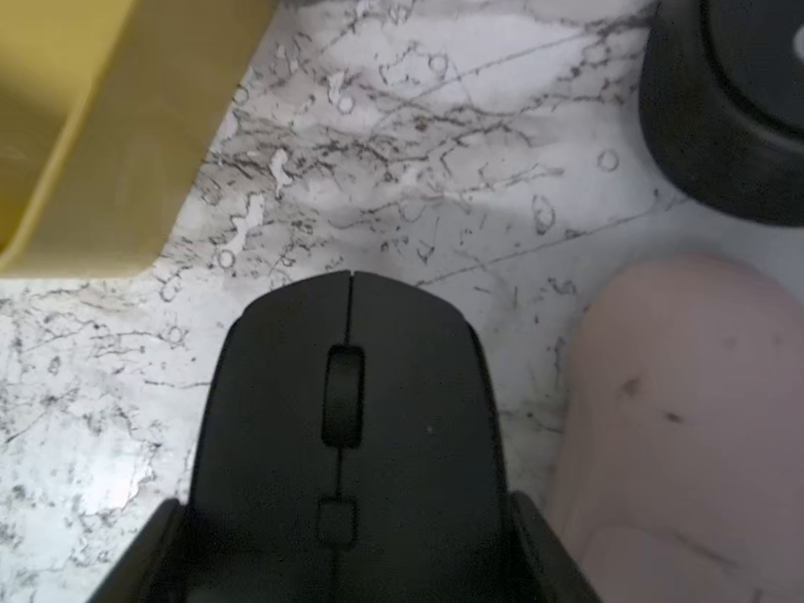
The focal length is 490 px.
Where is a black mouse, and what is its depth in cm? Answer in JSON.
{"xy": [345, 595], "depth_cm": 7.4}
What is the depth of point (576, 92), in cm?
14.0
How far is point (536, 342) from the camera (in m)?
0.137
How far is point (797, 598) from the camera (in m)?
0.094
